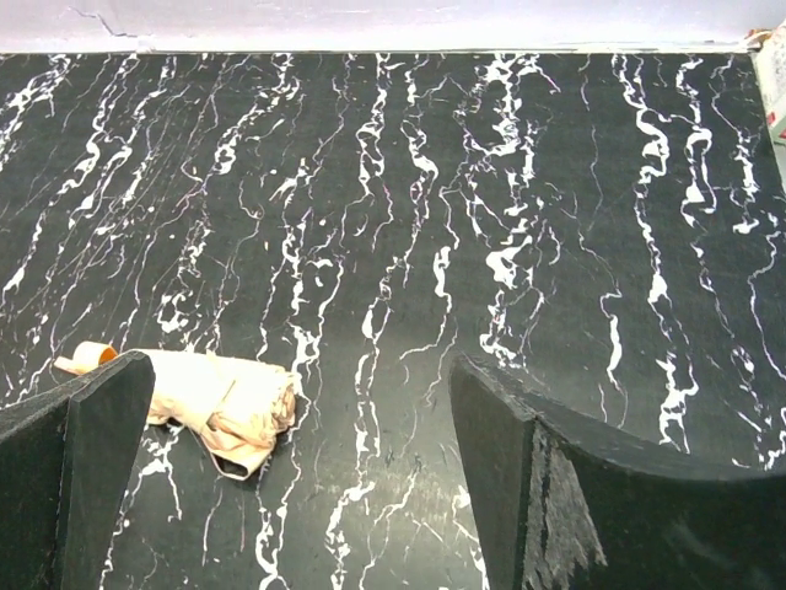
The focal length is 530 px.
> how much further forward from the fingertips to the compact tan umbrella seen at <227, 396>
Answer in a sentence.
The approach-axis offset between the TCP and the compact tan umbrella seen at <227, 396> is 116 millimeters.
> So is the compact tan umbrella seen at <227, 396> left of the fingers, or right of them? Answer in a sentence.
To center on the compact tan umbrella seen at <227, 396>, the arm must translate left.
